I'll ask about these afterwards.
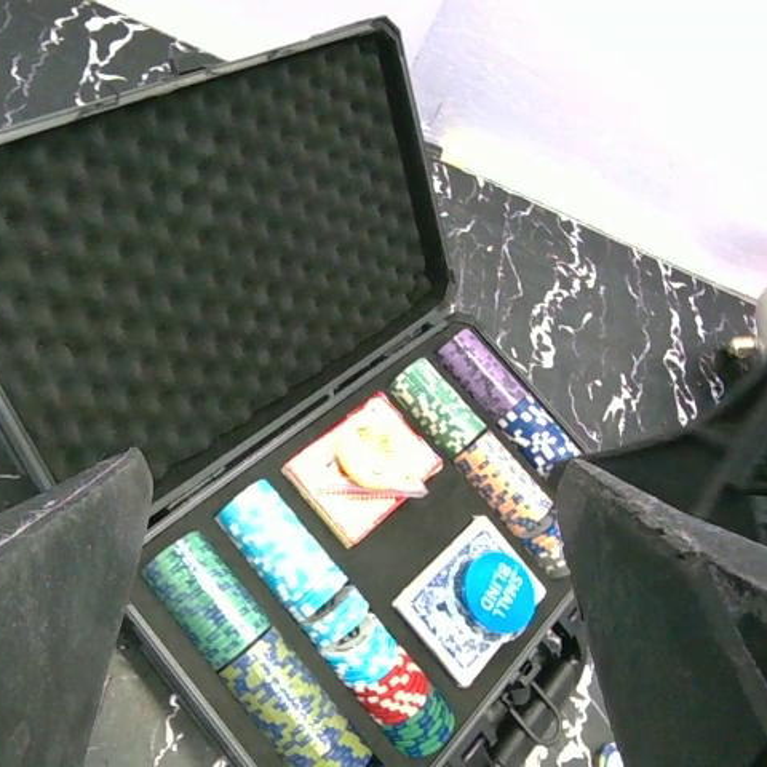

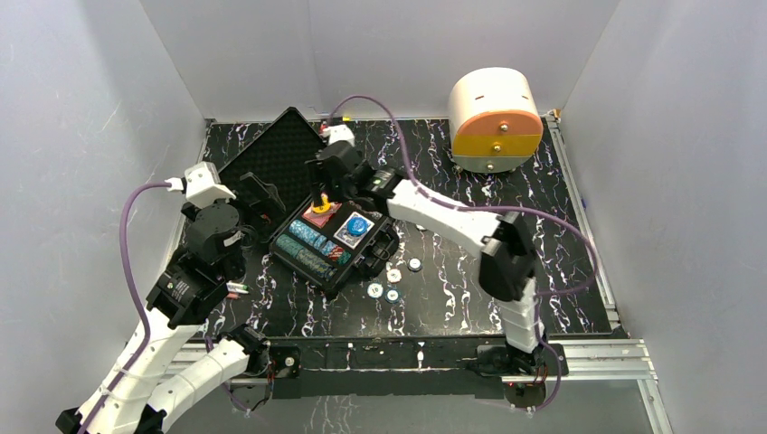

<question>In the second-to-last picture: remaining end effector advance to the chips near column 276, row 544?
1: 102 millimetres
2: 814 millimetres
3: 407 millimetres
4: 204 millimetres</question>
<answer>1</answer>
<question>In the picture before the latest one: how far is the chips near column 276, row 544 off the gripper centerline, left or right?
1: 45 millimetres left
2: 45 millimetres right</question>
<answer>1</answer>
